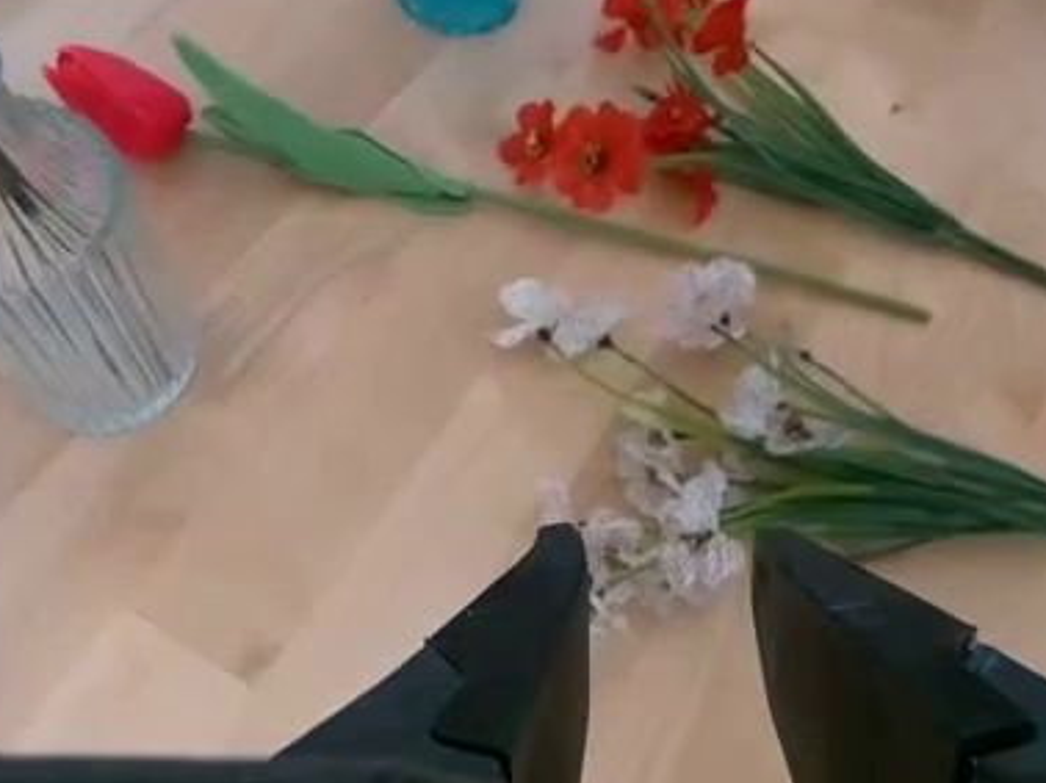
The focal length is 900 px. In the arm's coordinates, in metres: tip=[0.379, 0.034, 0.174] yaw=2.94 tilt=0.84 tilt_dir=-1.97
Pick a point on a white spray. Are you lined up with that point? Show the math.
White spray: at (704, 485)
Spot straight below the gripper: (498, 755)
Error right in the image ≈ 0.056 m
Error up in the image ≈ 0.076 m
Image right, in the arm's axes = (cos(yaw), sin(yaw)) = (cos(2.94), sin(2.94)) = (-0.980, 0.200)
Image up, in the arm's axes = (-sin(yaw), cos(yaw)) = (-0.200, -0.980)
Move = error right · image right + error up · image up = 0.056 · (-0.980, 0.200) + 0.076 · (-0.200, -0.980) = (-0.070, -0.063) m
Target = tip + move = (0.379, 0.034) + (-0.070, -0.063) = (0.309, -0.029) m
Distance to move = √((-0.070)² + (-0.063)²) = 0.094 m
Lined up (within 0.02 m)? 0.094 ≥ 0.02, so no
